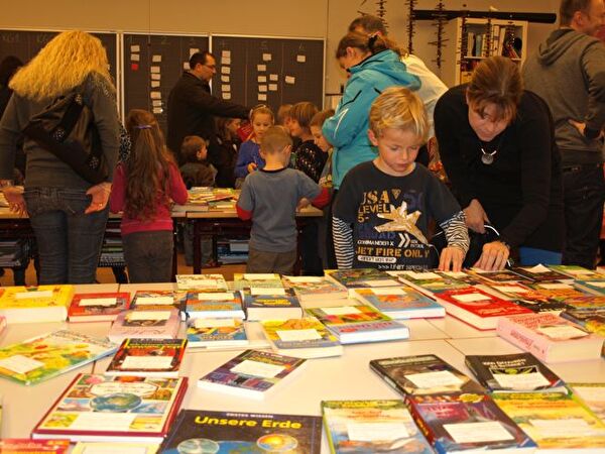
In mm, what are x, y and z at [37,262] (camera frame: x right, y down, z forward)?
(-1646, 223, 3990)

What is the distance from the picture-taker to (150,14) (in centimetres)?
736

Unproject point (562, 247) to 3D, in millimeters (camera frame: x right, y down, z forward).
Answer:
(954, 76, 2357)

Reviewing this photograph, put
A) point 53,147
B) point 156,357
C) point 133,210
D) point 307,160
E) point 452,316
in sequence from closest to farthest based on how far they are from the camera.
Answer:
point 156,357 → point 452,316 → point 53,147 → point 133,210 → point 307,160

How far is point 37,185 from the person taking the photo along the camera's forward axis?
264 centimetres

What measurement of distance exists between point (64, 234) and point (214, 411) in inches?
74.6

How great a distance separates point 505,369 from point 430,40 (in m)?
7.23

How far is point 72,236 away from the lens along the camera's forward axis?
2695 millimetres

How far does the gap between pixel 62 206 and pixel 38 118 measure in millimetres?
365

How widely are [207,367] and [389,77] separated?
1.87 meters

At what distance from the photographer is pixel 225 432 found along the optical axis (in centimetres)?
97

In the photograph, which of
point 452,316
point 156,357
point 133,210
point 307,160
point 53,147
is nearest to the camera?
point 156,357

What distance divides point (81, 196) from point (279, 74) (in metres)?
5.22

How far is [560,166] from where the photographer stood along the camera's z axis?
2320mm

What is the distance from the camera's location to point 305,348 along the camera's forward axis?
134cm

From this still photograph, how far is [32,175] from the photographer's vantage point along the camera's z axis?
267 cm

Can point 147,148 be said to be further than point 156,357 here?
Yes

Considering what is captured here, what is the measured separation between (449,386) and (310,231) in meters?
3.35

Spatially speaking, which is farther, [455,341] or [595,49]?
[595,49]

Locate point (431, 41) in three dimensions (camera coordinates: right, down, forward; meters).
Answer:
(1.58, -2.27, 7.86)

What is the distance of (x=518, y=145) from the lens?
2.21 meters

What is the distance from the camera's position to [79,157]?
2611 mm

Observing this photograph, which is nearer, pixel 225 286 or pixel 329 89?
pixel 225 286
